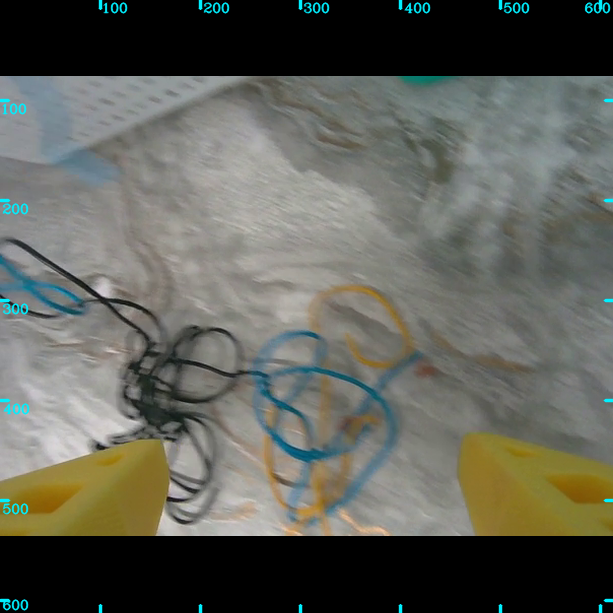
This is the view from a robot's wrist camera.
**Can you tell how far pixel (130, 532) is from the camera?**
The depth is 7.8 cm.

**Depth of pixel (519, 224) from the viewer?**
Roughly 14.2 cm from the viewpoint.

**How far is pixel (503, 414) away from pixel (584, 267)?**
Straight line: 5.6 cm.

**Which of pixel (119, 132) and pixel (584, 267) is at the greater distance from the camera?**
pixel (119, 132)

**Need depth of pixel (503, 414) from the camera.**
I'd say 13.2 cm.

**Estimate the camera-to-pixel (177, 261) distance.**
21.4 cm.

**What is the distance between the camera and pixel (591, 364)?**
It's roughly 12.5 cm from the lens.

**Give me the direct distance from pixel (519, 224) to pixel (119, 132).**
Roughly 23.4 cm in a straight line.

